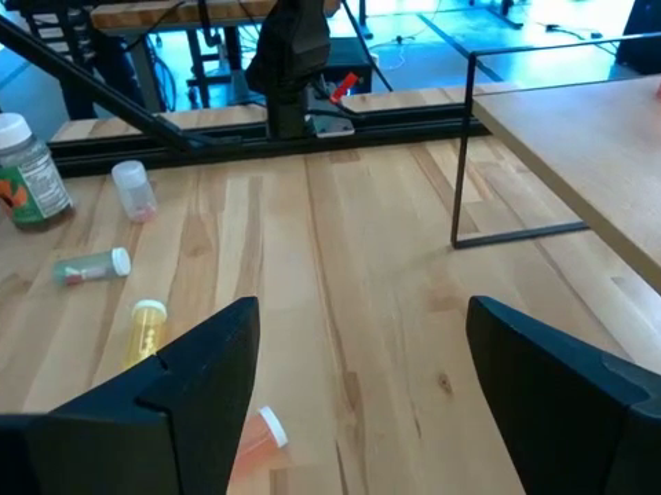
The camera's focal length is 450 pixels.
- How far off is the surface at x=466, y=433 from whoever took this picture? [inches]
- The camera is 11 in from the surface at x=466, y=433.
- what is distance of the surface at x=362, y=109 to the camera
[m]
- 0.67 m or so.
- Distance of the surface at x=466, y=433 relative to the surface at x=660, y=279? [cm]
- They're about 15 cm apart.
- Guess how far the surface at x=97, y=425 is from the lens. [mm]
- Somewhere near 42 mm.
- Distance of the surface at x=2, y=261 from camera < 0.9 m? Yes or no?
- Yes.
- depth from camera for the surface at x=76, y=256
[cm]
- That's 45 cm.
